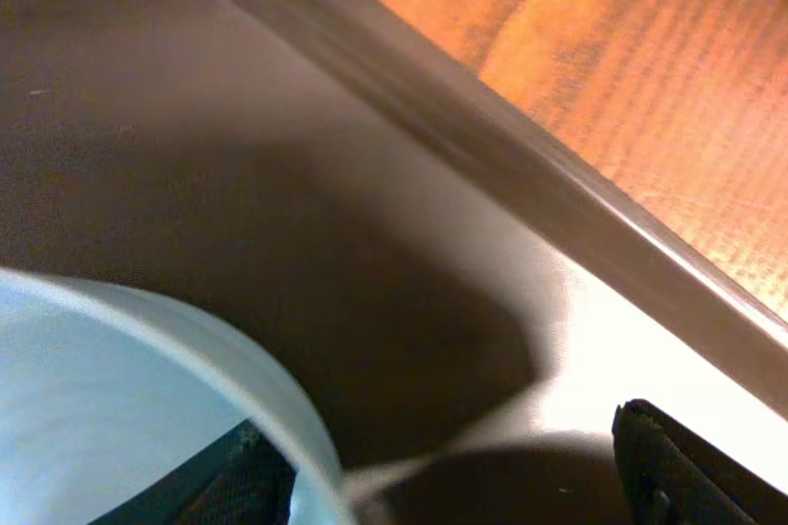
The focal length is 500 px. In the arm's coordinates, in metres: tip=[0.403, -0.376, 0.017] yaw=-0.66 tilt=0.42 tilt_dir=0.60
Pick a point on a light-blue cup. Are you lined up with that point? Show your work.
Light-blue cup: at (117, 378)
Where the gripper would land: (444, 400)
Gap right in the picture ≈ -0.067 m
Gap up in the picture ≈ 0.006 m
Picture right, in the arm's axes = (cos(yaw), sin(yaw)) = (cos(-0.66), sin(-0.66)) = (0.790, -0.613)
Picture up, in the arm's axes = (-sin(yaw), cos(yaw)) = (0.613, 0.790)
Move = gap right × picture right + gap up × picture up = -0.067 × (0.790, -0.613) + 0.006 × (0.613, 0.790) = (-0.049, 0.046) m
New position = tip + move = (0.403, -0.376) + (-0.049, 0.046) = (0.354, -0.330) m
Distance to move = √((-0.049)² + 0.046²) = 0.067 m
Lined up (within 0.02 m)? 0.067 ≥ 0.02, so no
